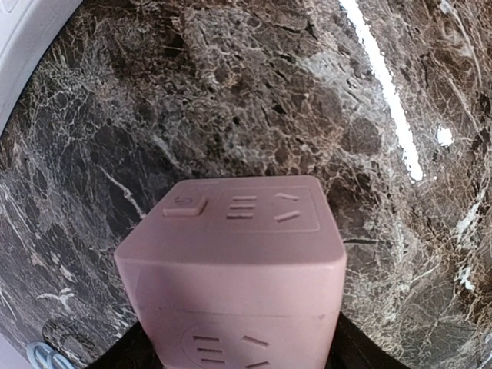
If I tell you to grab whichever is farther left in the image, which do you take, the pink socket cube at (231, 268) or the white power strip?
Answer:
the white power strip
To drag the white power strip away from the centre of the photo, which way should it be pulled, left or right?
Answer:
left
